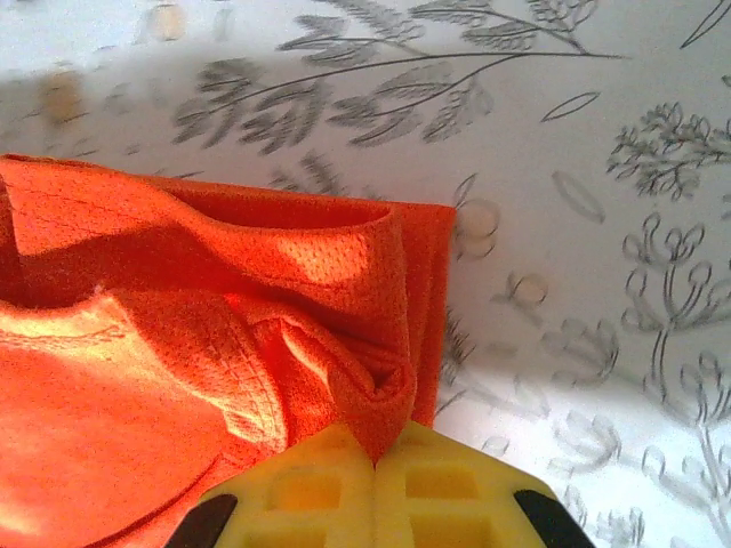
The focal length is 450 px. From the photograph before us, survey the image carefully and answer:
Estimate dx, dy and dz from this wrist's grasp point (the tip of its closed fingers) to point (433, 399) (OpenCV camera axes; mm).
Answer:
(15, -4, 19)

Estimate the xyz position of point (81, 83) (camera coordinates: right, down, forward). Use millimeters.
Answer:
(-88, -58, 135)

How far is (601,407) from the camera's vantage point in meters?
0.101

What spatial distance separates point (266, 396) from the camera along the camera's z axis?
86 mm

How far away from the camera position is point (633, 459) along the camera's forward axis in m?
0.101

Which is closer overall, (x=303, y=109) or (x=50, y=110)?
(x=303, y=109)

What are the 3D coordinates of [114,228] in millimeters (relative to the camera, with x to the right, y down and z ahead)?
(-52, -9, 90)

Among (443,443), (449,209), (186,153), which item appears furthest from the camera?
(186,153)

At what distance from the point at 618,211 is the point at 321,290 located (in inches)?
2.51

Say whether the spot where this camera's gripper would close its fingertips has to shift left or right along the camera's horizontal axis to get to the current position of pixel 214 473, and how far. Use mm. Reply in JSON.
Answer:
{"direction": "left", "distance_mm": 36}

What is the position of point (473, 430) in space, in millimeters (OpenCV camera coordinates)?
(27, 40, 114)

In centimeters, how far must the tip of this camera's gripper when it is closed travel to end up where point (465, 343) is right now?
3.3

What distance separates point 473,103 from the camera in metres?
0.098

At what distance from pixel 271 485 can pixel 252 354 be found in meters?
0.025

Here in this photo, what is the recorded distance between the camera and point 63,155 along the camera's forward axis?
0.144 m

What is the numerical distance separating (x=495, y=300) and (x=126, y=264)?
0.081m

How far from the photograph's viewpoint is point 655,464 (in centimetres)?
10.0

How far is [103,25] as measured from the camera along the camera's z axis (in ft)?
0.419

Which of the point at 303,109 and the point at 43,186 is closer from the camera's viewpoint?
the point at 43,186

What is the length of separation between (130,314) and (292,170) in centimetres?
5.7

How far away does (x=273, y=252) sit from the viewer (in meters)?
0.079

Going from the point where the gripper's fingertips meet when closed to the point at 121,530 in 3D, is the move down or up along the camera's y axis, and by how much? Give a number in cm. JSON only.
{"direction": "down", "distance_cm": 2.9}

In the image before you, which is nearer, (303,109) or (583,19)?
(583,19)

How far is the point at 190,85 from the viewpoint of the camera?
12.2 cm

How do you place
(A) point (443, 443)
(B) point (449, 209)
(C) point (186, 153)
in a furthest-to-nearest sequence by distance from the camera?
1. (C) point (186, 153)
2. (B) point (449, 209)
3. (A) point (443, 443)

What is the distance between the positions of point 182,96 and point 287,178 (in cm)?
4.0
